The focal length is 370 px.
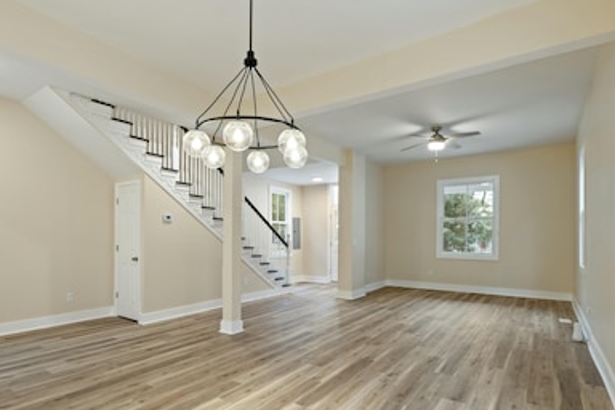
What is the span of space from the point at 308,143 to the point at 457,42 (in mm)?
3249

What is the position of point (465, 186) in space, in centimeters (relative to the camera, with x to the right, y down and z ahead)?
(345, -33, 854)

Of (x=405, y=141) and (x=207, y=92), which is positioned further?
(x=405, y=141)

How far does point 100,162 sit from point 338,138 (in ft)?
12.8

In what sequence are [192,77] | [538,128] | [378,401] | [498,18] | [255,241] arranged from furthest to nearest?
[255,241] > [538,128] > [192,77] > [498,18] > [378,401]

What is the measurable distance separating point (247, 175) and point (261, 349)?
514cm

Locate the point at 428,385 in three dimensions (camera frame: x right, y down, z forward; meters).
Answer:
(1.03, 1.58, 3.12)

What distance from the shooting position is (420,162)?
8943mm

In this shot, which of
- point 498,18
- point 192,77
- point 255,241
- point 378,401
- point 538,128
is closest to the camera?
point 378,401

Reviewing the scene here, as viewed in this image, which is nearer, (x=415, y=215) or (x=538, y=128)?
(x=538, y=128)

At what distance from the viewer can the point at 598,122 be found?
4.00 m

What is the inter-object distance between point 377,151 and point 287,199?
10.8ft

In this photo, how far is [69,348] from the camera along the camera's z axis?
387 centimetres

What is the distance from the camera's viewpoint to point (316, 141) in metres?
6.68

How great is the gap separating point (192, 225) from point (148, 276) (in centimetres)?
116

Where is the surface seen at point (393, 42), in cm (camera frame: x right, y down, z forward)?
(77, -148, 367)

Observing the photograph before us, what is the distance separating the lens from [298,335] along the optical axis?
183 inches

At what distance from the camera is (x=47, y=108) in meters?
4.65

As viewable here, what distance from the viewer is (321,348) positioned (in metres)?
4.10

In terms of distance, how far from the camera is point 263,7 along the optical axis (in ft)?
10.2

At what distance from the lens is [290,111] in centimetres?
447

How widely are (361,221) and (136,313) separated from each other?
4708mm

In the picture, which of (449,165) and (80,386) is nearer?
(80,386)
